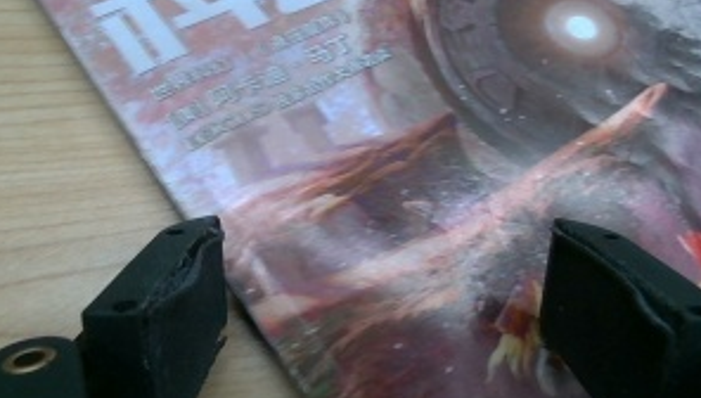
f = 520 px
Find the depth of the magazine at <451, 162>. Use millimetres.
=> 132
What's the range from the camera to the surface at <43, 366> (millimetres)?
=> 59
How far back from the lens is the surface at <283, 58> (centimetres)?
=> 14.0
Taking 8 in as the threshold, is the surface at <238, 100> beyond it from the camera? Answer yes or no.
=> no
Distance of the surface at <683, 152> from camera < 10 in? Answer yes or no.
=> yes
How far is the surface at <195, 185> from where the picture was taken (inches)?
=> 4.6
